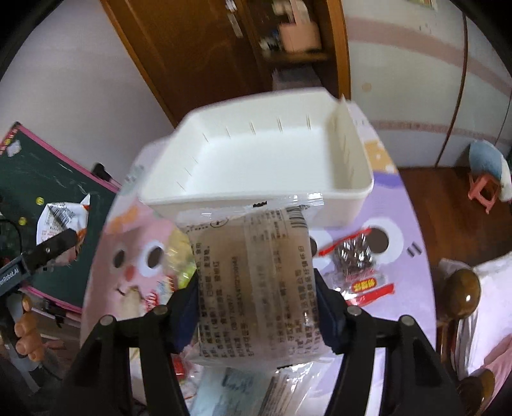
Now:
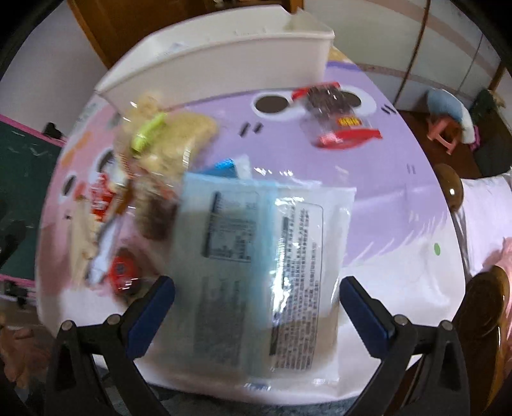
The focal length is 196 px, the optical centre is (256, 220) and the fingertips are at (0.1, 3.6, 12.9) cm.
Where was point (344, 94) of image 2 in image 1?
[371, 242]
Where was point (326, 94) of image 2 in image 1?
[351, 255]
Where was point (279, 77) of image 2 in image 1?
[315, 219]
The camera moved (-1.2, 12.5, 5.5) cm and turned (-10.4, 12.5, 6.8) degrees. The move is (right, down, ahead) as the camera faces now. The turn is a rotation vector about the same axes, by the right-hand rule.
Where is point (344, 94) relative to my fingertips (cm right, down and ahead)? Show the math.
Match in image 1: (371, 242)
Lens distortion: too large to triangulate
Depth ≈ 20.2 cm
Right of the camera ≈ 11.7 cm
Down from the camera ≈ -16.8 cm
From the fingertips = (right, down, depth) − fingertips = (11.7, -16.8, 20.2) − (0.1, 3.6, 12.9) = (11.6, -20.4, 7.3) cm
Between the fingers? no
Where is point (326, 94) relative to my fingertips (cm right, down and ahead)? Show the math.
Match in image 1: (351, 255)
Lens distortion: too large to triangulate
Depth ≈ 17.4 cm
Right of the camera ≈ 7.7 cm
Down from the camera ≈ -14.0 cm
From the fingertips = (right, down, depth) − fingertips = (7.7, -14.0, 17.4) − (0.1, 3.6, 12.9) = (7.6, -17.6, 4.5) cm
Between the fingers? no
